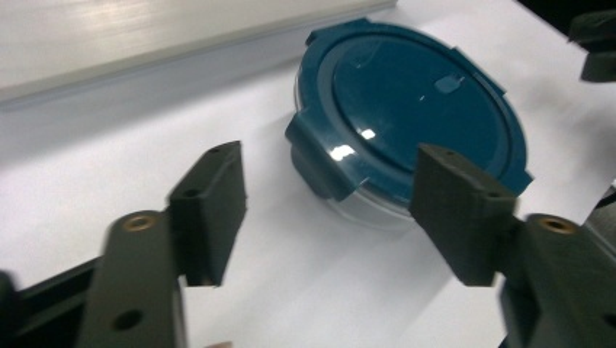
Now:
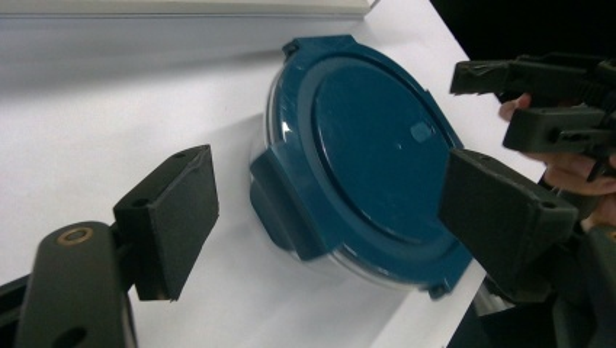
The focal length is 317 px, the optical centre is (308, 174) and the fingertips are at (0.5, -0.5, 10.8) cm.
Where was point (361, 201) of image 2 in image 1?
[384, 147]
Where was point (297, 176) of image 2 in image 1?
[319, 131]
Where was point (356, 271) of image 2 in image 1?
[388, 207]
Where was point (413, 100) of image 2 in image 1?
[438, 58]
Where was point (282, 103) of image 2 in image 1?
[304, 81]
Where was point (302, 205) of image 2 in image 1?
[327, 153]
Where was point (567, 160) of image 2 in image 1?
out of view
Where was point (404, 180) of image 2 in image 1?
[429, 126]
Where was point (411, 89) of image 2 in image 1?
[435, 49]
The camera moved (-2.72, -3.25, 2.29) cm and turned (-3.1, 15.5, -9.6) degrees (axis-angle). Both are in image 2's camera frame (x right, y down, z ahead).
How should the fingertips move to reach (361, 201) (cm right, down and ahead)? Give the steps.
Same point in image 1: (384, 147)
Lens distortion: small
With the camera's turn undone = (384, 147) rotated by (3.1, -15.5, 9.6) degrees = (302, 136)
Parallax in y = 136 − 201 = -65 px
Pixels from centre = 136 − 174 = -38 px
Depth = (focal length × move down − pixels from centre × move ahead) ÷ parallax = (317 × (-3.25) − (-38) × 2.29) ÷ (-65) = (-1030.25 − (-87.02)) ÷ (-65) = -943.23 ÷ (-65) = 14.5 cm
Right of the camera = (x − centre x) × depth ÷ focal length = (361 − 308) × 14.5 ÷ 317 = 2.4 cm
Down from the camera = (y − centre y) × depth ÷ focal length = (201 − 174) × 14.5 ÷ 317 = 1.2 cm
Offset = (right, down, depth) − fingertips = (2.4, 1.2, 14.5) − (0.5, -0.5, 10.8) = (1.9, 1.7, 3.7) cm
If I closed now, would that point be between the fingertips? no
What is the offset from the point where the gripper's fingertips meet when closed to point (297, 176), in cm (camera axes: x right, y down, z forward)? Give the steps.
Same point in image 1: (319, 131)
Lens distortion: small
With the camera's turn undone = (319, 131) rotated by (3.1, -15.5, 9.6) degrees = (241, 107)
Parallax in y = 107 − 176 = -69 px
Pixels from centre = 107 − 174 = -67 px
Depth = (focal length × move down − pixels from centre × move ahead) ÷ parallax = (317 × (-3.25) − (-67) × 2.29) ÷ (-69) = (-1030.25 − (-153.43)) ÷ (-69) = -876.82 ÷ (-69) = 12.7 cm
Right of the camera = (x − centre x) × depth ÷ focal length = (297 − 308) × 12.7 ÷ 317 = -0.4 cm
Down from the camera = (y − centre y) × depth ÷ focal length = (176 − 174) × 12.7 ÷ 317 = 0.1 cm
Offset = (right, down, depth) − fingertips = (-0.4, 0.1, 12.7) − (0.5, -0.5, 10.8) = (-0.9, 0.6, 1.9) cm
If I closed now, would that point be between the fingertips? no
